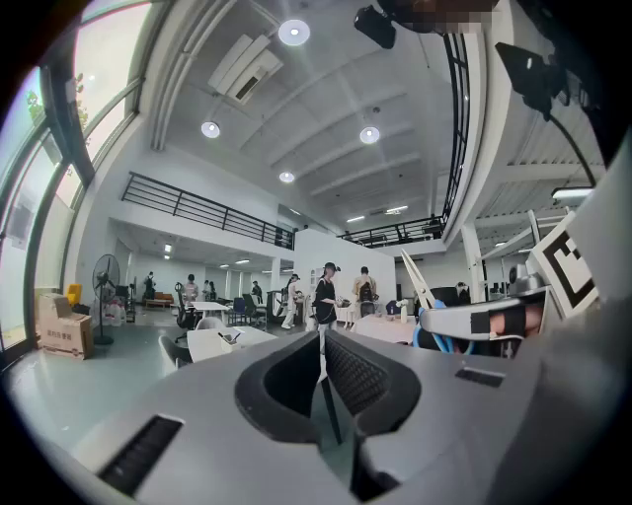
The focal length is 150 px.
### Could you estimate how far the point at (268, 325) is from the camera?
3933 mm

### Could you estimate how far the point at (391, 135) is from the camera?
3768 mm

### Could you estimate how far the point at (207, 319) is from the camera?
1338 mm

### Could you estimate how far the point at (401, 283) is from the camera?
5263 mm

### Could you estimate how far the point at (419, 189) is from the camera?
5913 mm

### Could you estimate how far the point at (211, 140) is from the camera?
3557 mm

